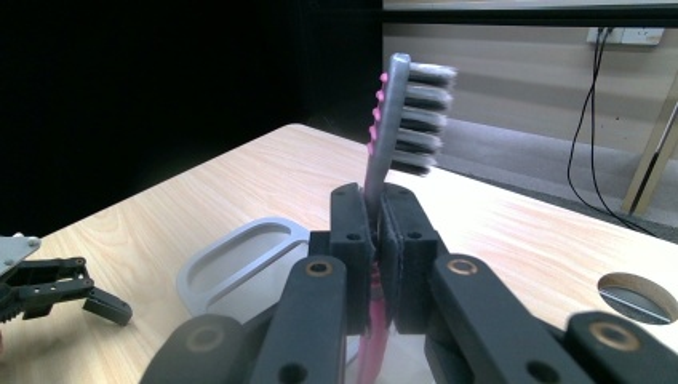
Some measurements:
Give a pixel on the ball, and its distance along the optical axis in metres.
Ball not found
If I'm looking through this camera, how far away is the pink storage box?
No pink storage box in this image
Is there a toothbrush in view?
Yes
